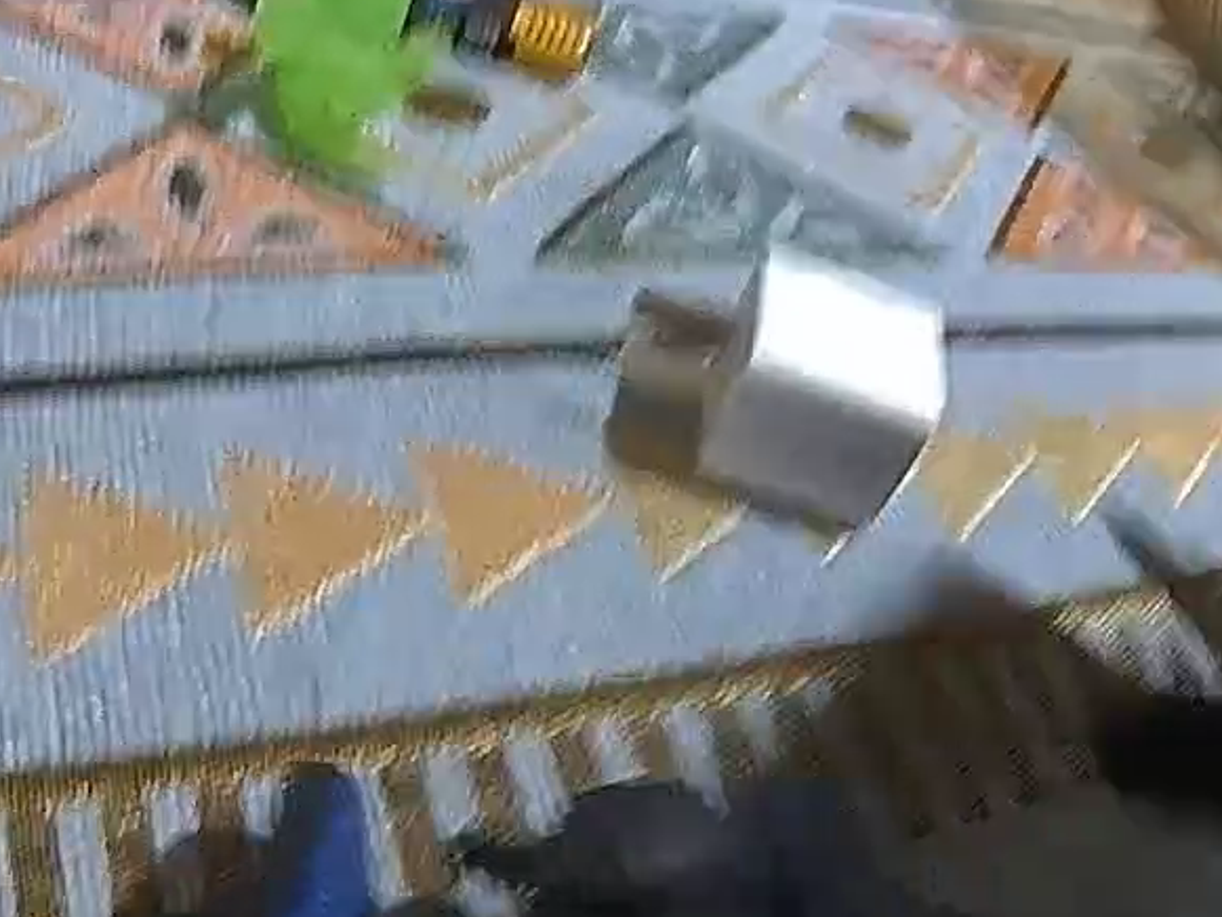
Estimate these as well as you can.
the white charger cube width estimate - 38 millimeters
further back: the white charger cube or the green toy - the green toy
